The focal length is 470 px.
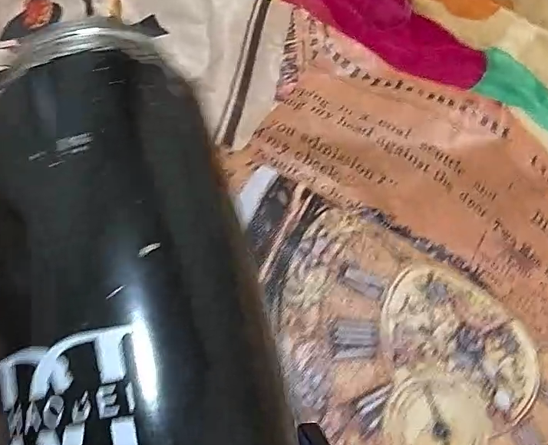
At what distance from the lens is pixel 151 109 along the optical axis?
0.336ft

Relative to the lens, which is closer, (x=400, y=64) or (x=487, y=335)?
(x=487, y=335)

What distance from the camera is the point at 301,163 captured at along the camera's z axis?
272 mm

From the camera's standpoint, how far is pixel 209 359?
80 mm

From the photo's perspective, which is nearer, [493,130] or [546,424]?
[546,424]

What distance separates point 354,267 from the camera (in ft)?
0.521

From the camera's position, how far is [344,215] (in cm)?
16.8

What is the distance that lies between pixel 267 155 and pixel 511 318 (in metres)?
0.166

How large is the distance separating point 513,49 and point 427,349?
36.6 centimetres

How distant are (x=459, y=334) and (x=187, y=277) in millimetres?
108

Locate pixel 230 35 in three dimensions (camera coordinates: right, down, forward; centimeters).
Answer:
(-2.5, -13.7, 32.8)

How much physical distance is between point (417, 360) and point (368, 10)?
1.007ft

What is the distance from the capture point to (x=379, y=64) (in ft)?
1.077

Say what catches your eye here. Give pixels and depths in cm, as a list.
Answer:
- black cup (113, 344): 7.3 cm

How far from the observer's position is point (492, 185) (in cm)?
27.5

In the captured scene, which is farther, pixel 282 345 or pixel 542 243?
pixel 542 243

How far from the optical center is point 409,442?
0.442 ft

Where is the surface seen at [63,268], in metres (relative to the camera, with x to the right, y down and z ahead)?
(-0.037, 0.007, 0.078)
